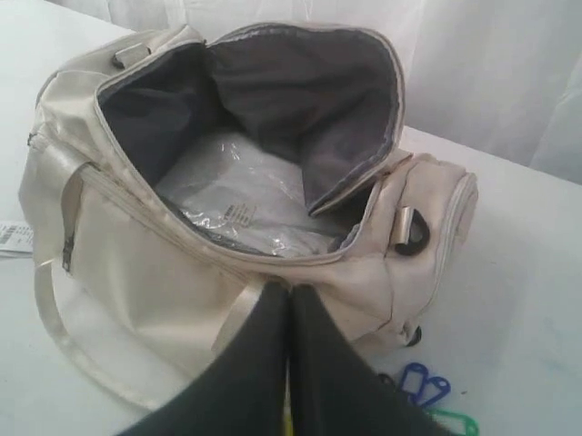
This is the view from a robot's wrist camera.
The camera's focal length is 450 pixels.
Let me know the depth of the spot at x=207, y=147.
57.3 centimetres.

Tell me: the spot at x=206, y=231 or the spot at x=477, y=52, which is nearer the camera?
The spot at x=206, y=231.

What is the true 3D distance from the spot at x=520, y=180 to the spot at x=573, y=202?
7.5 centimetres.

How far is the spot at x=477, y=52 away from the spot at x=436, y=243?
45.4 centimetres.

Is the spot at x=139, y=350 more in the foreground than the spot at x=573, y=202?
Yes.

camera to the spot at x=520, y=180 longer than camera to the spot at x=436, y=243?
Yes.

I'm wondering how far the spot at x=206, y=231 is from the spot at x=139, y=350.
13.2 centimetres.

